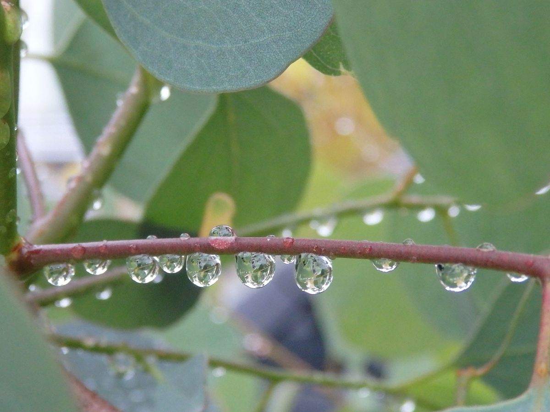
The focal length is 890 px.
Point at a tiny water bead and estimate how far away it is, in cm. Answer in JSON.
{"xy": [313, 273], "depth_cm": 7.9}
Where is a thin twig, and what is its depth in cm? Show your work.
Position in the image: (95, 165)
Opposite edges: (46, 242), (146, 74)
Size in pixels = sqrt((146 - 46)^2 + (242 - 74)^2) = 196 px
Actual size ≈ 2.1 cm
Depth = focal length * actual size / size in pixels = 890 * 2.1 / 196 = 9.5 cm
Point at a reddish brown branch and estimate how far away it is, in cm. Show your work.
Position in the image: (30, 178)
Opposite edges: (19, 129), (40, 217)
Size in pixels = sqrt((40 - 19)^2 + (217 - 129)^2) = 90 px
Actual size ≈ 1.0 cm
Depth = focal length * actual size / size in pixels = 890 * 1.0 / 90 = 9.9 cm
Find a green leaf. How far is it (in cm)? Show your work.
Position in the image: (96, 105)
Opposite edges: (68, 44), (171, 162)
Size in pixels = sqrt((171 - 68)^2 + (162 - 44)^2) = 157 px
Actual size ≈ 2.1 cm
Depth = focal length * actual size / size in pixels = 890 * 2.1 / 157 = 11.9 cm
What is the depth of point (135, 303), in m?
0.107
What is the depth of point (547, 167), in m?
0.065
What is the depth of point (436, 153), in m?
0.067
